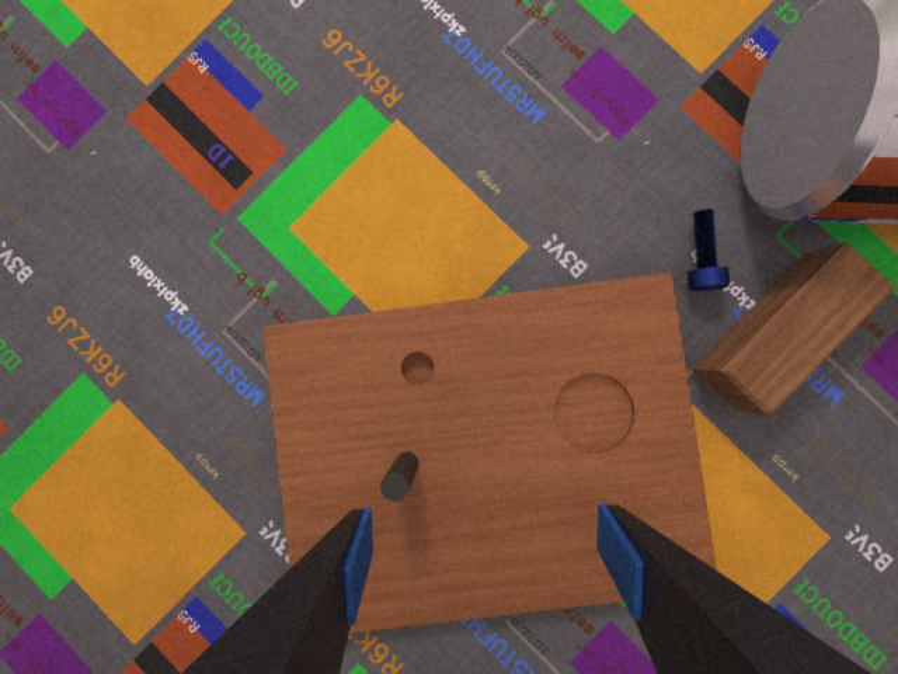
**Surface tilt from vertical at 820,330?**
approximately 90 degrees

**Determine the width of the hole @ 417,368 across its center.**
approximately 1.4cm

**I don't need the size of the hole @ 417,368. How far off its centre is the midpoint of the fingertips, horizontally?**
approximately 4.9cm

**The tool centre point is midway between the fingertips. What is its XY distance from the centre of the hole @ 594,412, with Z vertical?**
approximately 5.3cm

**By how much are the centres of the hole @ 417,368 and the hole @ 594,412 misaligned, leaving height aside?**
approximately 7.5cm

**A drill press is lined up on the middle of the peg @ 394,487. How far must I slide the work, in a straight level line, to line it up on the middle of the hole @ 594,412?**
approximately 8.0cm

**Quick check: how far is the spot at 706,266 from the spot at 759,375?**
approximately 4.8cm

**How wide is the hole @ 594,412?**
approximately 3.3cm

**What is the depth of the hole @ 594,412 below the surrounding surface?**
approximately 0.3cm

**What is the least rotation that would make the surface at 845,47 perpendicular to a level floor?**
approximately 0 degrees

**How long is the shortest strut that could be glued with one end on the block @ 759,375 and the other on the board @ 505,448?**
approximately 0.5cm

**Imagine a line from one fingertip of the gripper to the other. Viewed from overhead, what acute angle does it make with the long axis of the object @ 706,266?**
approximately 88 degrees

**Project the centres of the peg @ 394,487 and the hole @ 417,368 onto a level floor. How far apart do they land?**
approximately 4.0cm

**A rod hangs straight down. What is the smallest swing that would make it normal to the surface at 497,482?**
approximately 0 degrees

